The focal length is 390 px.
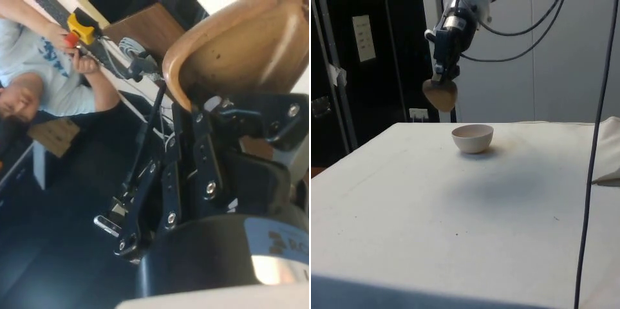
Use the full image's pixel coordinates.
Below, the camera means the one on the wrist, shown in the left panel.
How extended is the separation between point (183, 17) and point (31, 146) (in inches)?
168.86

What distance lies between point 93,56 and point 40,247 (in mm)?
1752

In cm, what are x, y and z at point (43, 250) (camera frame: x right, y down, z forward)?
(-77.1, 66.9, 270.7)

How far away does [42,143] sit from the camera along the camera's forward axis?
325.9 centimetres

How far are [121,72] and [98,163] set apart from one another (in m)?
1.641

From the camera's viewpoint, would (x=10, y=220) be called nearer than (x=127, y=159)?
No

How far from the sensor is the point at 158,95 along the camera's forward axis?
105.9 centimetres

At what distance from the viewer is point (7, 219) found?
3.699 metres

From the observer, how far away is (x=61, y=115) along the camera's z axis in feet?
6.187

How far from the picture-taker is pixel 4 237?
3.458 m

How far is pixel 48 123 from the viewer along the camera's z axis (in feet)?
10.632

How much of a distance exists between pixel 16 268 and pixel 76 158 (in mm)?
978

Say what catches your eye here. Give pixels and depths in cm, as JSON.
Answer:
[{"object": "light shirt", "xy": [37, 61], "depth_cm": 170.8}]

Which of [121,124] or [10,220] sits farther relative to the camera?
[10,220]

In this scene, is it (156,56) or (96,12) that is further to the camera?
(96,12)

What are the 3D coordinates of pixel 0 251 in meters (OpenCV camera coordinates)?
(-1.301, 0.818, 3.292)

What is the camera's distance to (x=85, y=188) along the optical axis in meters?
2.837

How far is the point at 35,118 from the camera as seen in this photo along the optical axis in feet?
6.332
